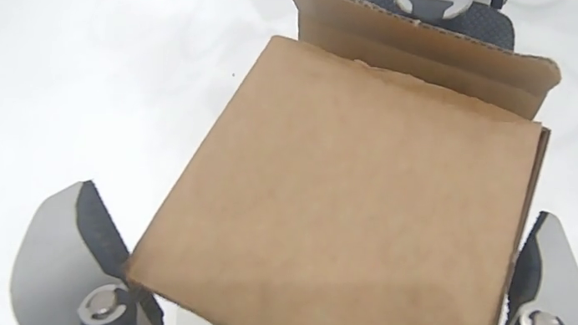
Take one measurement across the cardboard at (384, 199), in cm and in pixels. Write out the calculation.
Physical size: about 8.4 cm
Edges: (213, 128), (515, 253)
Size in the image = sqrt((515 - 213)^2 + (253 - 128)^2) = 327 px
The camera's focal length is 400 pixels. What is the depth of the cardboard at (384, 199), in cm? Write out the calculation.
Depth = focal length * physical size / size in the image = 400 * 8.4 / 327 = 10.3 cm
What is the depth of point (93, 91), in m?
0.217
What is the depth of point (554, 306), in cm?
8.8
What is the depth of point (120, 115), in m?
0.209
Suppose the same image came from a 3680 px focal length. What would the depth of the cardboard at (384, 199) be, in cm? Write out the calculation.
Depth = focal length * physical size / size in the image = 3680 * 8.4 / 327 = 94.5 cm
